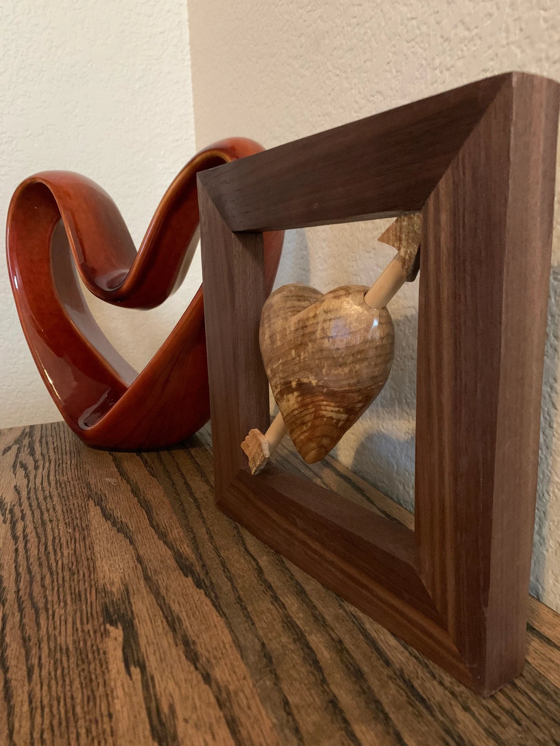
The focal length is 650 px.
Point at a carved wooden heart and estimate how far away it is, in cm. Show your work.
Location: (323, 361)
Endpoints: (319, 459), (328, 292)
Size in the image = √((328 - 319)² + (459 - 292)²) = 167 px
True size ≈ 8.8 cm
Distance from the camera = focal length · true size / size in the image = 650 · 8.8 / 167 = 34.3 cm
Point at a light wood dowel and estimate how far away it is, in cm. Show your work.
Location: (373, 298)
Endpoints: (250, 469), (420, 215)
Size in the image = √((420 - 250)² + (469 - 215)²) = 306 px
True size ≈ 15.0 cm
Distance from the camera = focal length · true size / size in the image = 650 · 15.0 / 306 = 31.9 cm
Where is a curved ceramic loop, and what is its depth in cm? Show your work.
Location: (122, 279)
Endpoints: (93, 183), (133, 449)
Size in the image = √((133 - 93)² + (449 - 183)²) = 269 px
True size ≈ 24.7 cm
Distance from the camera = focal length · true size / size in the image = 650 · 24.7 / 269 = 59.7 cm
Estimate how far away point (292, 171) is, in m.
0.353
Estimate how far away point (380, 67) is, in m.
0.450
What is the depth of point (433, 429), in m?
0.297
